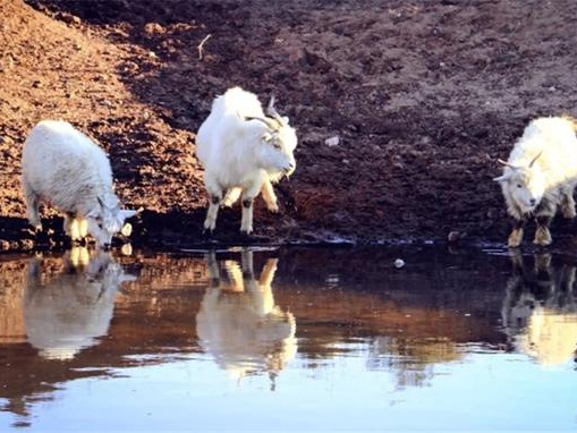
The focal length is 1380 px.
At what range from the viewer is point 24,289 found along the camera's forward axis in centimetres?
1150

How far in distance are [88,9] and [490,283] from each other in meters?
12.9

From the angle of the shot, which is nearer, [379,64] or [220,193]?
[220,193]

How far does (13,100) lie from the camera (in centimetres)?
1833

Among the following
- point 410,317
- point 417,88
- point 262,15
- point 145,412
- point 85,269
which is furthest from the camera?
point 262,15

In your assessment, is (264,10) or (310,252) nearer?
(310,252)

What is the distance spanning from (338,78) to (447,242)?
21.5 feet

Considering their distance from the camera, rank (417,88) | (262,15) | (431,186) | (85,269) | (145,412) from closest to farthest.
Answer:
(145,412) → (85,269) → (431,186) → (417,88) → (262,15)

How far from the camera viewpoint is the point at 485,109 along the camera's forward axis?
1929 cm

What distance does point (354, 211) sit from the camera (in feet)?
50.8

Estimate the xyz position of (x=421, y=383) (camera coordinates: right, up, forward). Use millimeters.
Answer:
(837, -1056, 8696)

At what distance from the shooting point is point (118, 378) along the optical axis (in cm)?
861

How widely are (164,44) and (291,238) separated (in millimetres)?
8348

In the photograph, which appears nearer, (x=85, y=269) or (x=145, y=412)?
(x=145, y=412)

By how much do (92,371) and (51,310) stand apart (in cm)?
205

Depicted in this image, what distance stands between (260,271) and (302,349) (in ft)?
11.1

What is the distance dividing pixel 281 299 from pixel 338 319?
83 cm

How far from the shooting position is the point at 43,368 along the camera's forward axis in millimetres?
8791

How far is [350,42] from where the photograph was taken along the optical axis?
2241 cm

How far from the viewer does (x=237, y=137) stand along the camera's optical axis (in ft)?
47.9

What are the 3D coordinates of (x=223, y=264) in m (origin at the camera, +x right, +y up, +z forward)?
(-0.62, -0.46, 13.19)

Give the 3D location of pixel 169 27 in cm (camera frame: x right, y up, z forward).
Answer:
(-200, 318, 2326)

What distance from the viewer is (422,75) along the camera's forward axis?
21.0 metres
